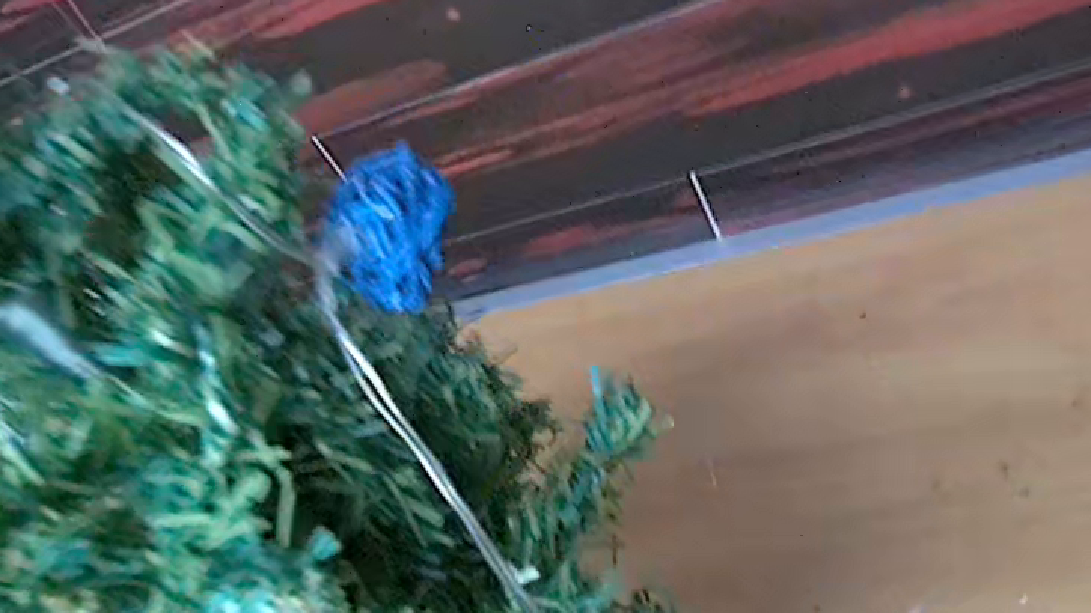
### What's the actual width across the blue ball? Roughly is fine.
23 millimetres

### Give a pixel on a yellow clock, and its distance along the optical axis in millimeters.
I can't find the yellow clock in this picture.

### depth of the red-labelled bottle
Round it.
I'd need a view that shows the red-labelled bottle, and this one doesn't.

